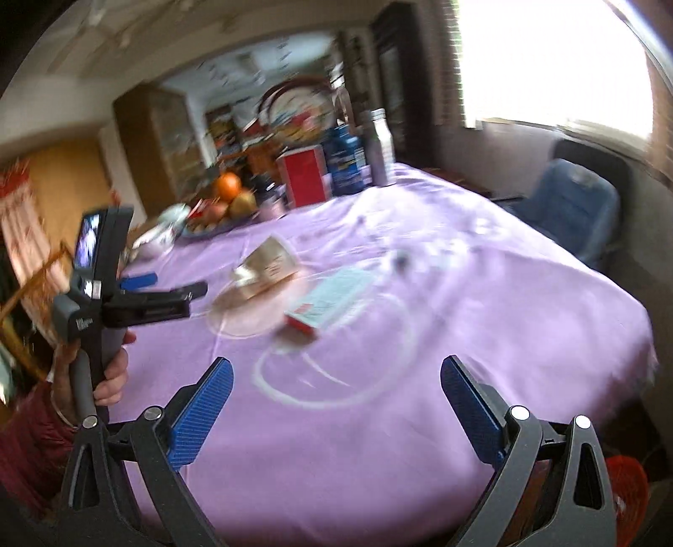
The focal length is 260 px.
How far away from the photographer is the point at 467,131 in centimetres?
123.2

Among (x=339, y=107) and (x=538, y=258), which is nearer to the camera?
(x=538, y=258)

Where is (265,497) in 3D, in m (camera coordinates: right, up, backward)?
(-0.048, -0.139, -0.123)

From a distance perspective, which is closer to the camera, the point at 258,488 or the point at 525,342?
the point at 258,488

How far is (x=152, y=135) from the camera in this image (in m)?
1.622

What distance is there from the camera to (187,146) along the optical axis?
247.0 cm

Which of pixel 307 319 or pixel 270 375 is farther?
pixel 307 319

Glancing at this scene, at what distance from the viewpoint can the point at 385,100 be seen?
175.7 centimetres

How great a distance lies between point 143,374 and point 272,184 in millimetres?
464

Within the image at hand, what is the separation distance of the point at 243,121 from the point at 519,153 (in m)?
4.925

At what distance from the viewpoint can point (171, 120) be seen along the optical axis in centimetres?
195.8

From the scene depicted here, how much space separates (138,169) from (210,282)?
2460 millimetres

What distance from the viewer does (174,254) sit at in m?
0.568

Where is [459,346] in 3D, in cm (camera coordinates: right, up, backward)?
(10.5, -5.1, -20.2)

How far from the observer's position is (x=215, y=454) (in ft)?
0.506

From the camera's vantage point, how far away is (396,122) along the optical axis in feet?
5.715

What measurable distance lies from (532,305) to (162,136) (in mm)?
2922

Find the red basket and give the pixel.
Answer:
(629,483)
